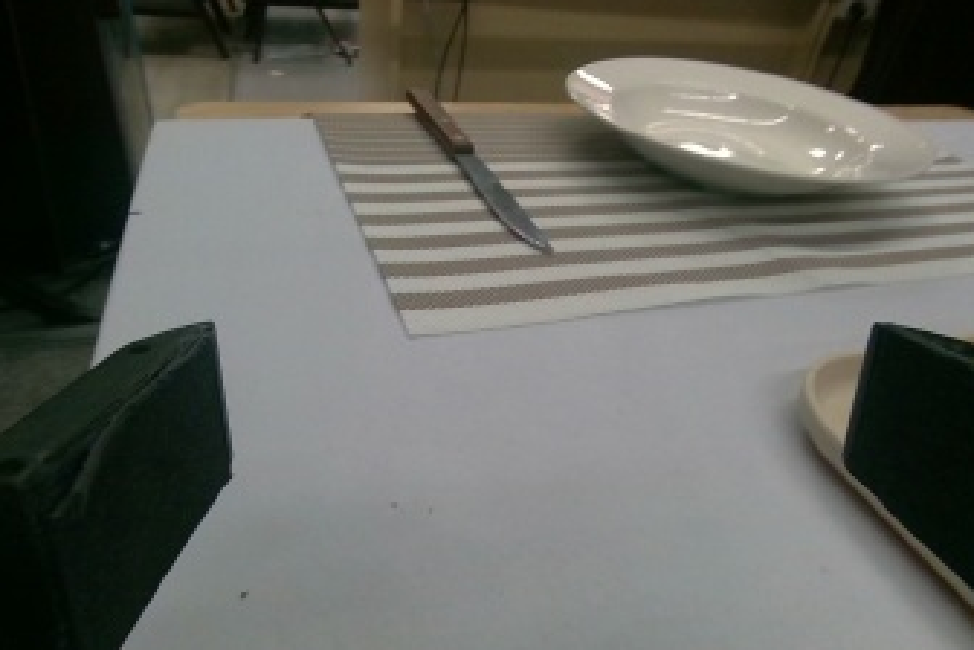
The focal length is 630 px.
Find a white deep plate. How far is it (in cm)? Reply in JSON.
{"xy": [752, 132], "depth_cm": 42.8}
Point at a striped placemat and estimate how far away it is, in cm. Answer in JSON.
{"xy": [659, 242], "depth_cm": 30.2}
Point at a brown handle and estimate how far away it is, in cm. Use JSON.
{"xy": [444, 132], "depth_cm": 37.4}
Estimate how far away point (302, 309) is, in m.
0.23
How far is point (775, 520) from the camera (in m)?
0.17
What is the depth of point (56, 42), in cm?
112.7
